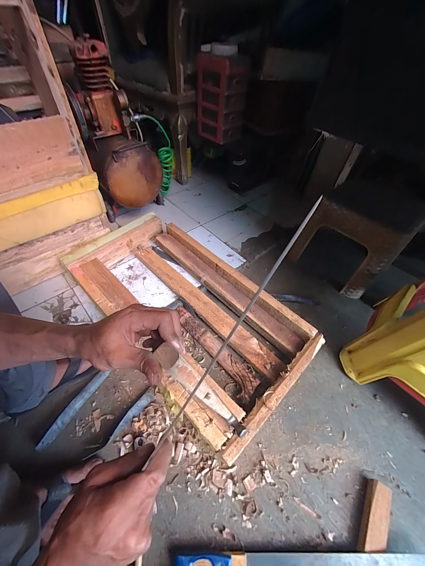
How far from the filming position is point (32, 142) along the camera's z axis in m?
0.514

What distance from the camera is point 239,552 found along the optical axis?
1.241 feet

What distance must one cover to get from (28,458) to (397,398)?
0.896m

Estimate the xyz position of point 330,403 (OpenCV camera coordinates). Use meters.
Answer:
(0.300, 0.313, 0.567)

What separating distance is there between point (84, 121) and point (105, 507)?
0.927 m

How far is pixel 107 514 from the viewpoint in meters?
0.176

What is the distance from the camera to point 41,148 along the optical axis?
53.2 cm

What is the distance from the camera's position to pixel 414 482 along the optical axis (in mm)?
480

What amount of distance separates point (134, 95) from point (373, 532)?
1537 mm

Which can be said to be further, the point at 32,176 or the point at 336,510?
the point at 32,176

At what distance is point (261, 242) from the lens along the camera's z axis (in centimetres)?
94.3

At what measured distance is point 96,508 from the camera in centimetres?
17.9

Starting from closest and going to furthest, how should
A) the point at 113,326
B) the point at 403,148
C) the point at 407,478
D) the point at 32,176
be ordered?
1. the point at 113,326
2. the point at 407,478
3. the point at 32,176
4. the point at 403,148

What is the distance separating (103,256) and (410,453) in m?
0.993

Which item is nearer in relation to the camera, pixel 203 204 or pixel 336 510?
pixel 336 510

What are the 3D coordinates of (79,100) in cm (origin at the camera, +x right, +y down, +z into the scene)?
(-40.8, -55.3, 66.3)

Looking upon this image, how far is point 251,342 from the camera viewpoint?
0.623m

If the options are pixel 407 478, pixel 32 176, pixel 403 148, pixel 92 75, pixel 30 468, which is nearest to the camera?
pixel 30 468

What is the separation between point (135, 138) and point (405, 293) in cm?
100.0

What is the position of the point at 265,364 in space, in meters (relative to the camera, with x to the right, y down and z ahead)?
(0.139, 0.222, 0.587)

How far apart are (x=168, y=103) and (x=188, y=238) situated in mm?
560

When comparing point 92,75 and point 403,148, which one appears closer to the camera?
point 92,75

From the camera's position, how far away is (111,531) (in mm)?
173
